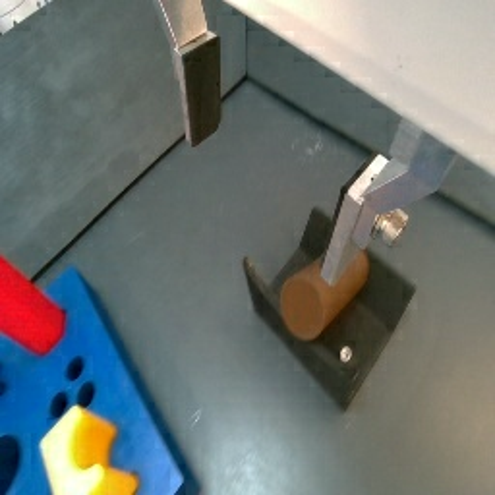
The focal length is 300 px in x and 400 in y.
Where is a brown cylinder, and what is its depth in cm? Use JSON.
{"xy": [308, 302], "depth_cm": 23.6}
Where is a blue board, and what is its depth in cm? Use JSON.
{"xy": [86, 368], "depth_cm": 28.9}
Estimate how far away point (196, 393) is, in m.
0.310
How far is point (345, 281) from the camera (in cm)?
26.0
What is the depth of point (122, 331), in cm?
35.8
